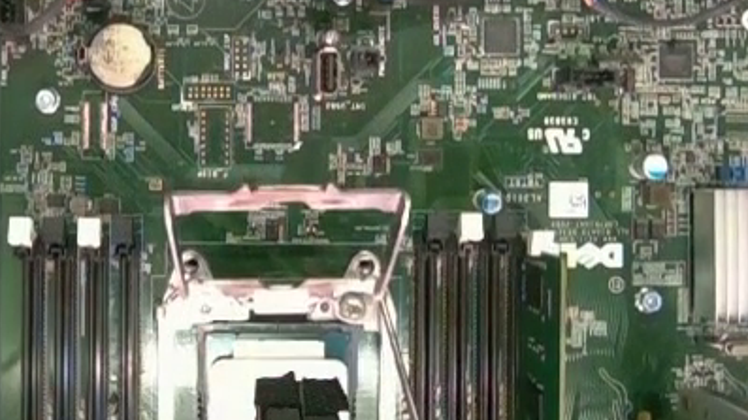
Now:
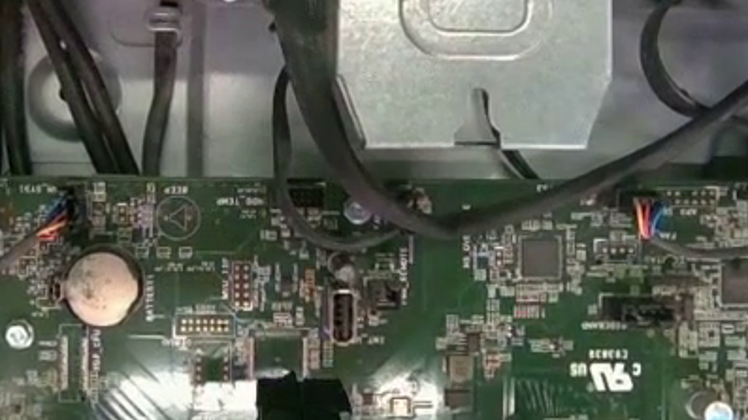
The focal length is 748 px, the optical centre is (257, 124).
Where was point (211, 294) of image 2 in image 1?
[215, 65]
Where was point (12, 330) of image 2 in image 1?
[41, 96]
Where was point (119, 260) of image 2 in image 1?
[135, 30]
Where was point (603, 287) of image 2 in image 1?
[556, 62]
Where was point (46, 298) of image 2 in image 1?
[70, 69]
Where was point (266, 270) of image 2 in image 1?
[262, 45]
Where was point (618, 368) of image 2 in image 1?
[570, 133]
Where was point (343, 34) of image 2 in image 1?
out of view
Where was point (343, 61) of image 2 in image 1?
out of view
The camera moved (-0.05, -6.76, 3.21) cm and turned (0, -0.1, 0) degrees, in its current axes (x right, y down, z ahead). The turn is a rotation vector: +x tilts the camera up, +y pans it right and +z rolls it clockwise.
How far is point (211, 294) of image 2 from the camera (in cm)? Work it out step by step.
In image 1: (215, 65)
Lens distortion: small
With the camera's turn undone = (215, 65) rotated by (0, 0.1, 0) degrees = (216, 65)
Parallax in y = 65 - 294 = -229 px
Pixels from centre = 65 - 124 = -59 px
Depth = (focal length × move down - pixels from centre × move ahead) / parallax = (748 × (-6.76) - (-59) × 3.21) / (-229) = (-5056.48 - (-189.39)) / (-229) = -4867.09 / (-229) = 21.3 cm
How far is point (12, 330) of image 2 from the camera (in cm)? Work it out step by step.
In image 1: (41, 96)
Lens distortion: small
With the camera's turn undone = (41, 96) rotated by (0, 0.1, 0) degrees = (42, 96)
Parallax in y = 96 - 330 = -234 px
Pixels from centre = 96 - 124 = -28 px
Depth = (focal length × move down - pixels from centre × move ahead) / parallax = (748 × (-6.76) - (-28) × 3.21) / (-234) = (-5056.48 - (-89.88)) / (-234) = -4966.6 / (-234) = 21.2 cm
